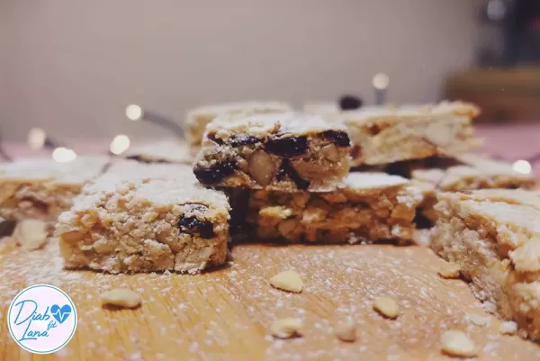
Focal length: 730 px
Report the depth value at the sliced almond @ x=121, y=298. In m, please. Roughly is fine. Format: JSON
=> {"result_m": 0.20}
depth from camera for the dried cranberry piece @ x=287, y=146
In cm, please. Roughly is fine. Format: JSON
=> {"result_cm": 23}
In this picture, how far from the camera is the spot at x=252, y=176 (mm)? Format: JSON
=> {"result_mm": 229}
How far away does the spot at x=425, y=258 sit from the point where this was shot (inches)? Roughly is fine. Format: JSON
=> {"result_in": 9}
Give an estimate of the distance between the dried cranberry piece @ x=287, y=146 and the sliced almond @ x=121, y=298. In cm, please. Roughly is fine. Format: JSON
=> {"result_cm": 7}
